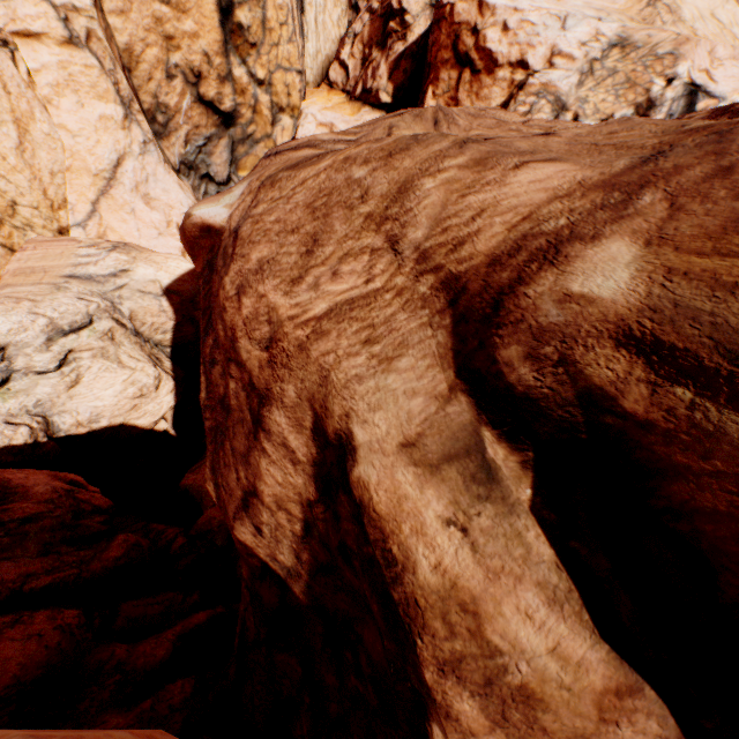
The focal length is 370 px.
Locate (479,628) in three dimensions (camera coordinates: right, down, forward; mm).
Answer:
(987, 2321, 3309)

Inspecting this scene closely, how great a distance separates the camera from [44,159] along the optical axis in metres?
14.8

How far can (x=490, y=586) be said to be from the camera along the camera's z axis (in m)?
3.44

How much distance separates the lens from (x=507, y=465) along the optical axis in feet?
12.9

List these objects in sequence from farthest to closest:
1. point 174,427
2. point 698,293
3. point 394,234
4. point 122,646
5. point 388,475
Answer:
point 174,427
point 122,646
point 394,234
point 388,475
point 698,293

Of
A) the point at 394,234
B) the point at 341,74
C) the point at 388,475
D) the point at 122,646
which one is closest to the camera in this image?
the point at 388,475

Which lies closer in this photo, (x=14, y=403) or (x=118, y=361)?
(x=14, y=403)

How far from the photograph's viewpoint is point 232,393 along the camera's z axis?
6250 mm

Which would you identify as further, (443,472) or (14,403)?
(14,403)

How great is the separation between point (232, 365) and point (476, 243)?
13.7 ft

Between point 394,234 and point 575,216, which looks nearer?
point 575,216

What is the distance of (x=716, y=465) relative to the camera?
8.64ft

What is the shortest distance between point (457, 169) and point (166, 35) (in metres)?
22.5

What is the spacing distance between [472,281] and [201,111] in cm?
2533

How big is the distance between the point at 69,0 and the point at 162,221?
842 cm

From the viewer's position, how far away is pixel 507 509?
12.4 ft

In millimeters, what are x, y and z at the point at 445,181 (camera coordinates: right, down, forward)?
(985, -2444, 4812)

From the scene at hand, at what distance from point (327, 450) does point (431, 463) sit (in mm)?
1521

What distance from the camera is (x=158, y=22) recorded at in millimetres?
17875

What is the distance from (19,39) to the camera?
46.9ft

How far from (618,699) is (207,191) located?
1183 inches

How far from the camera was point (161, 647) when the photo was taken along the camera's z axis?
324 inches

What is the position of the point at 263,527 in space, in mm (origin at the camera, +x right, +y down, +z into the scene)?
(-1713, 2556, 5992)
